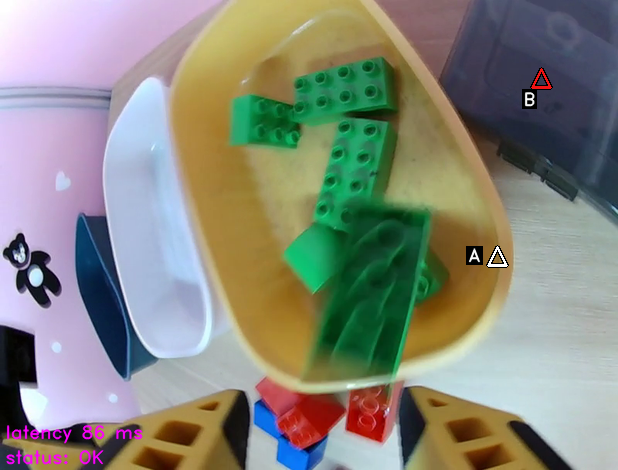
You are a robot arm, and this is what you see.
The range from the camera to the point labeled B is 9.1 cm.
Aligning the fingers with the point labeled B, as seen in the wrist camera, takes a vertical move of 10.1 cm up.
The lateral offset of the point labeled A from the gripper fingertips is 6.5 cm to the right.
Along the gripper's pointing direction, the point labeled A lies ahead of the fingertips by 3.7 cm.
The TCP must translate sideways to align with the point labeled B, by 8.6 cm to the right.
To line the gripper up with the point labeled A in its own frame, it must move 3.0 cm up.
